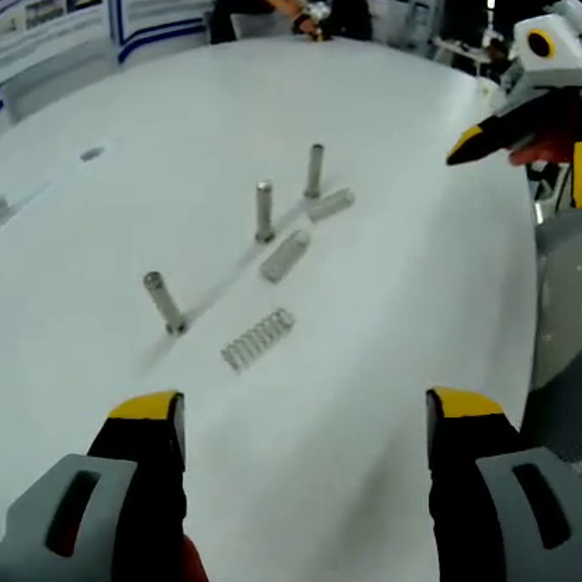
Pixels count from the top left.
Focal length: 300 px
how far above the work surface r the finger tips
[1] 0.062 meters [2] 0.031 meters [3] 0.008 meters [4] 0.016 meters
1
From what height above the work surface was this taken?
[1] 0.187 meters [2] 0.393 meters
1
